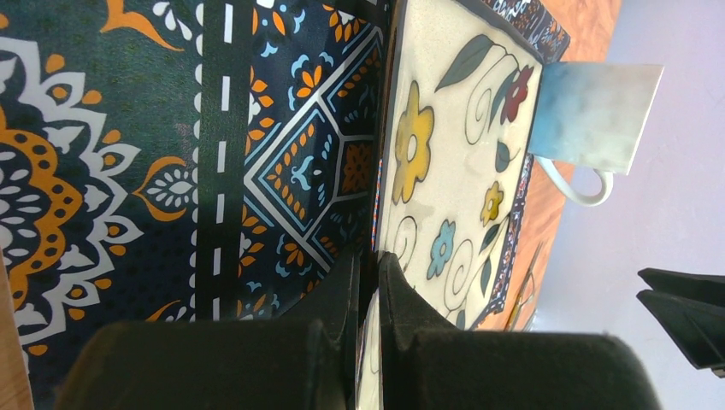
Operator: Camera distance of point column 206, row 96? Give it in inches. Digits only.
Robot: 3
Operator: How far apart, point to point, are point column 487, row 261 and point column 206, row 96? Give it in inches. Digits only.
Robot: 11
Operator: Work out how far point column 298, row 112 is from point column 466, row 166. Give it in inches. Digits only.
Robot: 5
